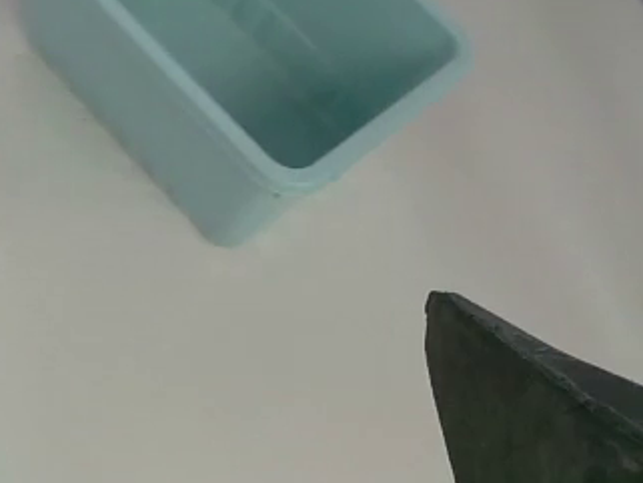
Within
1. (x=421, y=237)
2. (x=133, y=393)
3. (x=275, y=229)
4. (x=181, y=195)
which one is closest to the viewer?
(x=133, y=393)

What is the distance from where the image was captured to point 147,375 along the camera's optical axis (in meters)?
0.513

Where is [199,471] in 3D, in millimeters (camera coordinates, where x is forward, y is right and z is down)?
(501, -79, 148)

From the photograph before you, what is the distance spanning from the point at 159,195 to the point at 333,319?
0.523 feet

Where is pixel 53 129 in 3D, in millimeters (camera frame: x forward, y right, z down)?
(564, -202, -85)

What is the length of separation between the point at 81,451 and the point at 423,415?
0.811 ft

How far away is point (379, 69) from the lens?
0.611 m

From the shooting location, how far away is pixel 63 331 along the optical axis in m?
0.503

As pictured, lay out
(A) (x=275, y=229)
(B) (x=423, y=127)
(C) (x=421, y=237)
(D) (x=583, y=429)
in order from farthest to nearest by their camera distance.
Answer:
1. (B) (x=423, y=127)
2. (C) (x=421, y=237)
3. (A) (x=275, y=229)
4. (D) (x=583, y=429)

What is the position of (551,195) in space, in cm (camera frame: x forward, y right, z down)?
(73.2, 20.3, -4.2)

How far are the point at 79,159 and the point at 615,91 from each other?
55.4 cm

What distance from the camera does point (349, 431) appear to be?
55.5 cm

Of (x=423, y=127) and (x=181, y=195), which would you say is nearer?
(x=181, y=195)

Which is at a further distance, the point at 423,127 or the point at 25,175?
the point at 423,127

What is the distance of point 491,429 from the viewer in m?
0.123

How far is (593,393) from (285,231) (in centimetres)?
50.9

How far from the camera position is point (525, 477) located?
11.1 centimetres

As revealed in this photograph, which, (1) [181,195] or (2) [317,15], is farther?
(2) [317,15]

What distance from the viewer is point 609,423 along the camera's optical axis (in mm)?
91

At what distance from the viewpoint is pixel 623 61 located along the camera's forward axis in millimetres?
861

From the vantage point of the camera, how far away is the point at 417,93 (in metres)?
0.521

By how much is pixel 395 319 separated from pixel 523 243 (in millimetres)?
154
